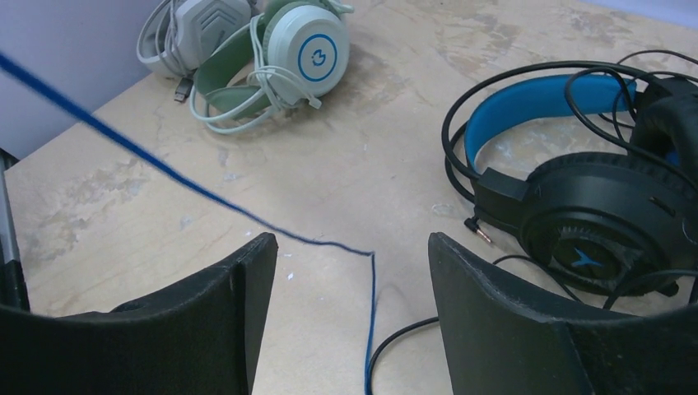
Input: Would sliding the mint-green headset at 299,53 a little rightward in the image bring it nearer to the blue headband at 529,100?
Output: yes
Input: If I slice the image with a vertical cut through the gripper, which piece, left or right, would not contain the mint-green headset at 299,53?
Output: right
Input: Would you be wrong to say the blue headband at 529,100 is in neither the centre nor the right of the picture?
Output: yes
